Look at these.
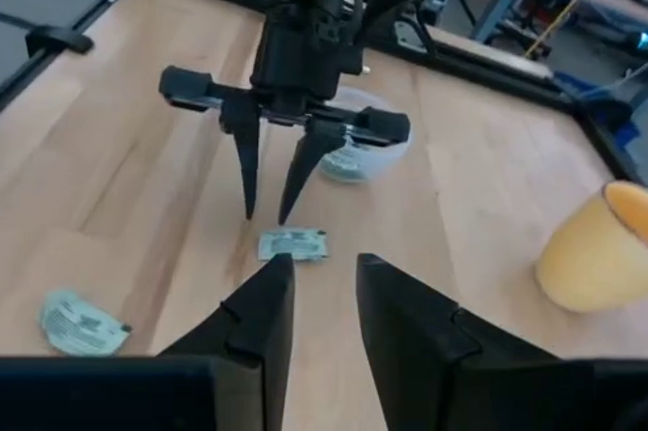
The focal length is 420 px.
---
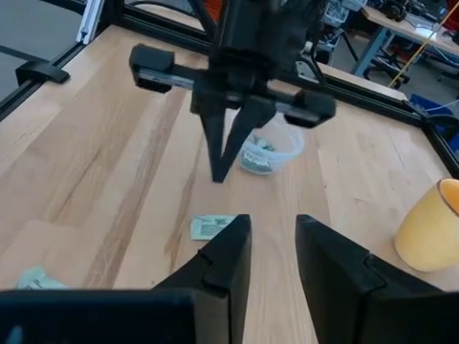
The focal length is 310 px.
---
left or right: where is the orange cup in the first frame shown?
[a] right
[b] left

a

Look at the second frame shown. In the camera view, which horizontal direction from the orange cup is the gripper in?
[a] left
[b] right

a

